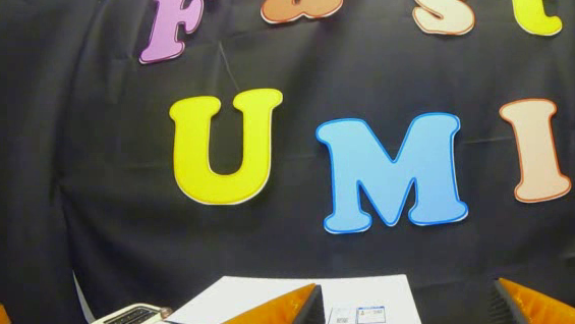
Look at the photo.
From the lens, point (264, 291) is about 60 cm away.
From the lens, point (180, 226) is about 82 cm away.
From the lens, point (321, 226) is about 75 cm away.
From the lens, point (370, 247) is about 73 cm away.
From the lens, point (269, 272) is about 76 cm away.
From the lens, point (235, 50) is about 83 cm away.
